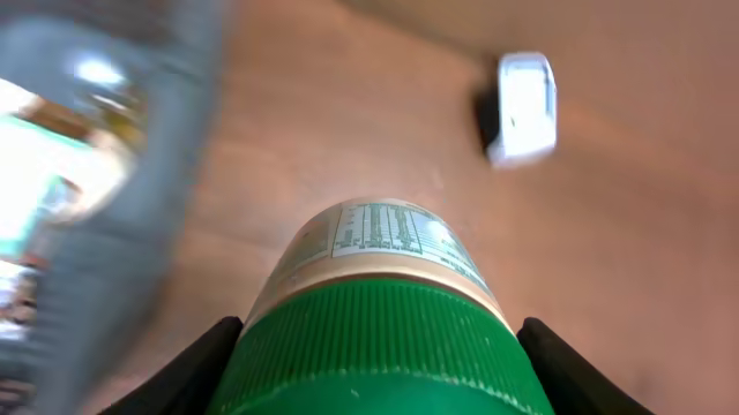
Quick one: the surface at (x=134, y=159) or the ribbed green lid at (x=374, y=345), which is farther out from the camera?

the surface at (x=134, y=159)

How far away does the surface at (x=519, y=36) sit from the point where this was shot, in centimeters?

about 58.3cm

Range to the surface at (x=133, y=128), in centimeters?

about 42.7cm

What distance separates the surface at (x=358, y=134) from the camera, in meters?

about 0.541m

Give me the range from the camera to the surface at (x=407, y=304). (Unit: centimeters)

about 6.7cm

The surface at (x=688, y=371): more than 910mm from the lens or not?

no

